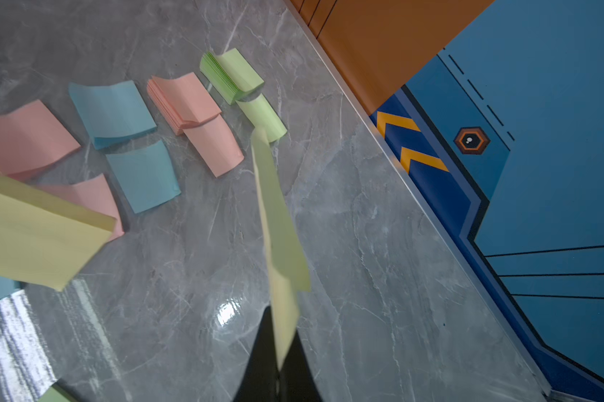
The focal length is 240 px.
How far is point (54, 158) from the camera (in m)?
0.286
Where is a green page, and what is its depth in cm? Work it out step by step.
Location: (262, 117)
Endpoints: (251, 100), (278, 139)
Size in pixels = √((278 - 251)² + (139 - 100)²) = 47 px
True size ≈ 7.6 cm
Distance from the camera = focal length · true size / size in pixels = 240 · 7.6 / 47 = 38.8 cm
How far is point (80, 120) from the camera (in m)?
0.314
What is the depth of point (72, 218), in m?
0.125
